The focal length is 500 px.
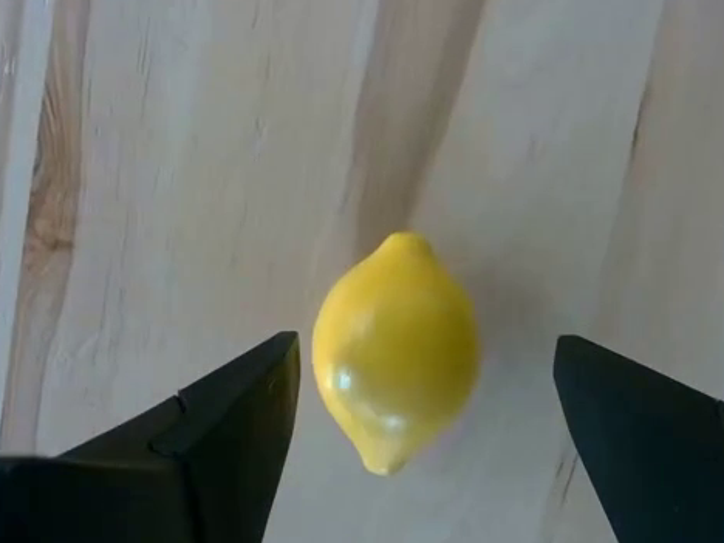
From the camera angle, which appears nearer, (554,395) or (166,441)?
(166,441)

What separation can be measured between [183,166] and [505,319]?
10.8cm

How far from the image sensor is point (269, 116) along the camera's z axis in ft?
0.491

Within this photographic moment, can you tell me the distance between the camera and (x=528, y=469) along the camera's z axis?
0.157 metres

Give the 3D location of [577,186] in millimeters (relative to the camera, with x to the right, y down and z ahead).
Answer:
(65, -26, 149)

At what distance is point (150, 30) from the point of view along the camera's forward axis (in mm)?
148

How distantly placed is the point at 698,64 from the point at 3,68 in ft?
0.673

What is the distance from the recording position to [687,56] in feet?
0.473

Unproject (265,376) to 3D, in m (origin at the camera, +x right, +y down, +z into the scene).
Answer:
(-0.016, 0.018, 0.084)

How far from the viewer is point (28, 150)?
0.153m

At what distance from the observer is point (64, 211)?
0.154 m

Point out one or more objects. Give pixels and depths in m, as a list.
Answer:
- yellow lemon (396, 351): 0.117 m

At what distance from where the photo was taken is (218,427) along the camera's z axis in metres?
0.067

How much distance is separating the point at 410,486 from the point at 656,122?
0.135 meters

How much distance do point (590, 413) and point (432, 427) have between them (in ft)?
0.141

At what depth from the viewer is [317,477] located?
159 mm
